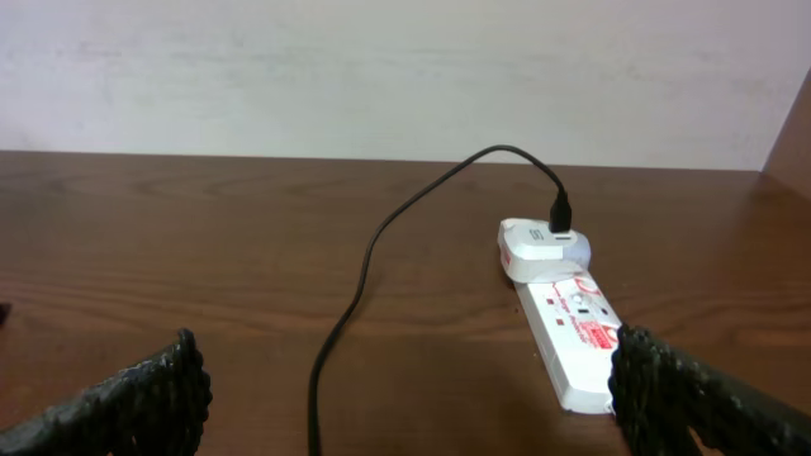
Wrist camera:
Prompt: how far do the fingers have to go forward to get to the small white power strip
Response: 17.5 centimetres

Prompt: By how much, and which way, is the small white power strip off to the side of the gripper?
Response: 12.5 centimetres right

